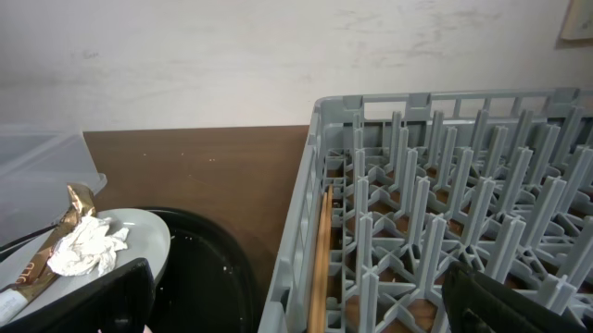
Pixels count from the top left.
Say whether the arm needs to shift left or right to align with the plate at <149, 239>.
left
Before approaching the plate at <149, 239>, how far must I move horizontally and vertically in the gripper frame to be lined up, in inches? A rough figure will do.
left: 7, down: 6
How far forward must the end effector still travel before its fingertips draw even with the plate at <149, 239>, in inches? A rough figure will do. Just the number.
8
